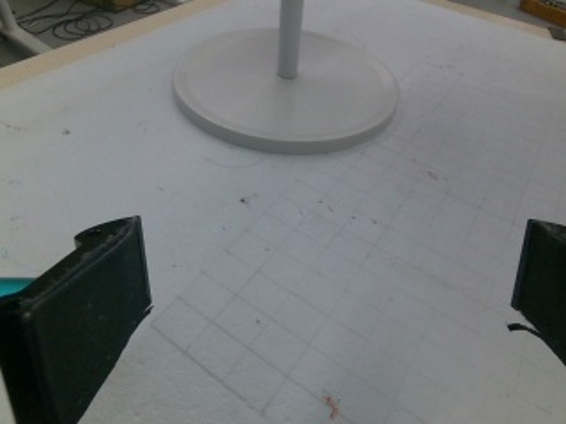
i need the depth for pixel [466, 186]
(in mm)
288 millimetres

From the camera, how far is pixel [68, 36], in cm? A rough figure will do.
174 centimetres

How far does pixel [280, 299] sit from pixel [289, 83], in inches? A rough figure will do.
9 inches

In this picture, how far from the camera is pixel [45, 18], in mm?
1863 millimetres

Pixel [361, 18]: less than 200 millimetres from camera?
nope

